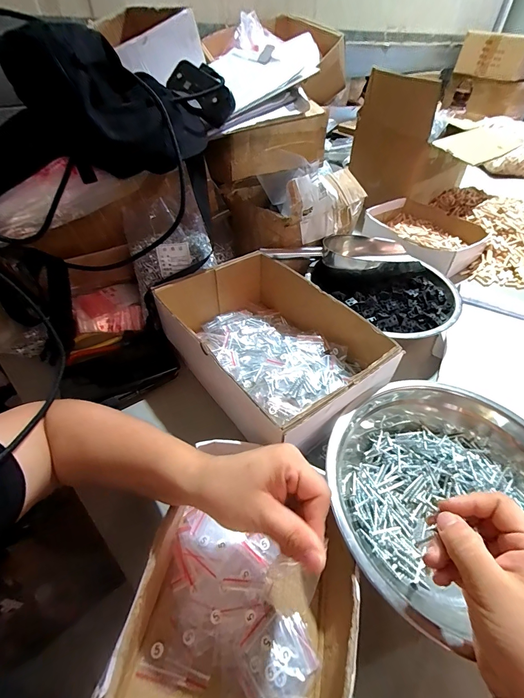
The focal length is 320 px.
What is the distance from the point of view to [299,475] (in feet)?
0.772

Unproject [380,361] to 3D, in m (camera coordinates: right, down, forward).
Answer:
(0.139, 0.014, 0.372)

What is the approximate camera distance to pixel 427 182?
806 mm

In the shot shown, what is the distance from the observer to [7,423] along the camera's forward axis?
322mm

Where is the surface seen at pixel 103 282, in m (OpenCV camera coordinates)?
(-0.245, -0.104, 0.514)

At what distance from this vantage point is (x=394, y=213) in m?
0.800

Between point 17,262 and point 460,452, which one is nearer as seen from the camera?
point 460,452

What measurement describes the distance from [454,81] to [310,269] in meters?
1.313

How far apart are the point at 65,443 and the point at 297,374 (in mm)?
259

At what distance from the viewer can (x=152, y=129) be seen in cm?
37.1

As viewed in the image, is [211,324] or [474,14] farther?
[474,14]

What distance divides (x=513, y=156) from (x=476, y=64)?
0.434 meters

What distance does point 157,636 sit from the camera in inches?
10.88

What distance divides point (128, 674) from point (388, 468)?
11.87 inches

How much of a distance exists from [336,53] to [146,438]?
789 mm

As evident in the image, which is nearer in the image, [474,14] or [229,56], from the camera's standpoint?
[229,56]

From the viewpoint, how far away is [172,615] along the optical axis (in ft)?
0.938

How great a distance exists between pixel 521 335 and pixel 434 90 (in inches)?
20.05

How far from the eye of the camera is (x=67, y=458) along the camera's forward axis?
30.9cm

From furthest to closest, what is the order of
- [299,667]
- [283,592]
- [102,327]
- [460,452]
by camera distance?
1. [102,327]
2. [460,452]
3. [283,592]
4. [299,667]

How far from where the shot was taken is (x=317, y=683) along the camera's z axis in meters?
0.254

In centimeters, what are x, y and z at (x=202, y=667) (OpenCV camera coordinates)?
(-4.8, 25.9, 26.5)

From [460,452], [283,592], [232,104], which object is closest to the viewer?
[283,592]
